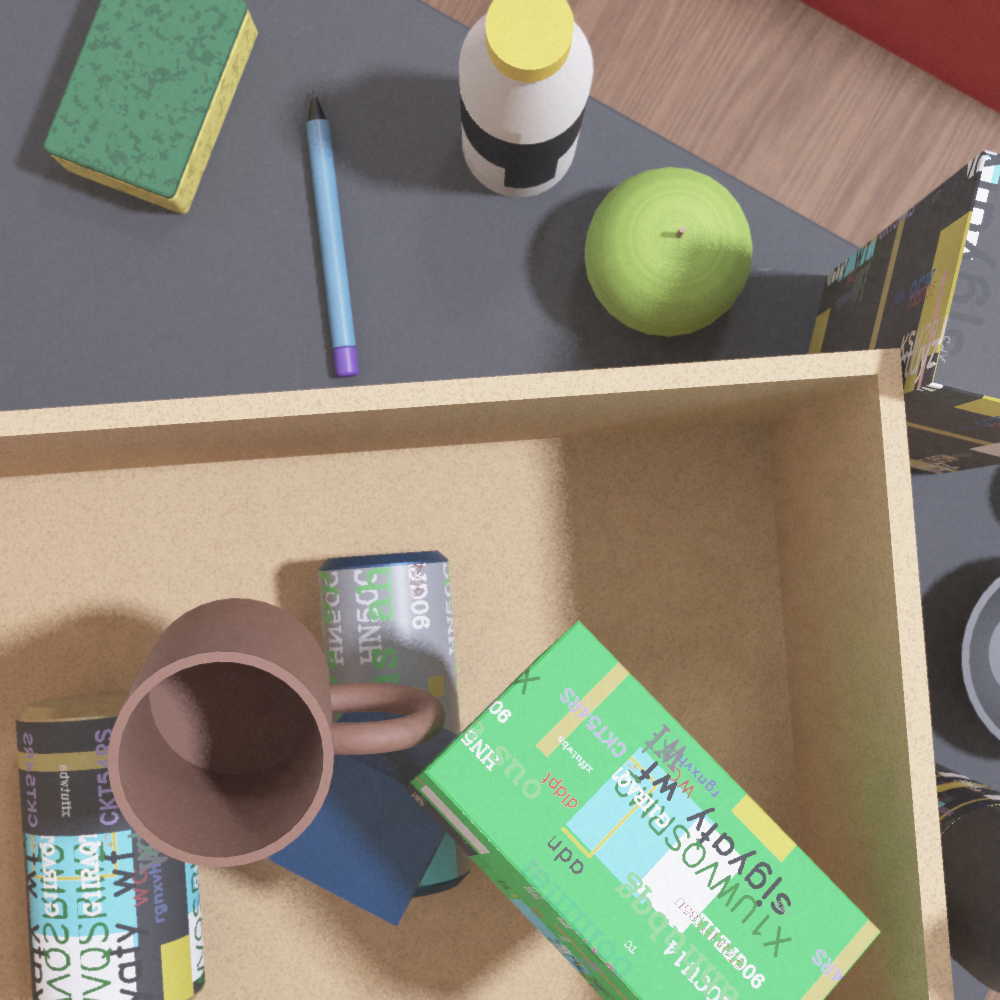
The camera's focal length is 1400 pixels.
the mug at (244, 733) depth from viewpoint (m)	0.492
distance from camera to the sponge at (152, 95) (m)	0.574
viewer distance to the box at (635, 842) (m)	0.418
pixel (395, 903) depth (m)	0.494
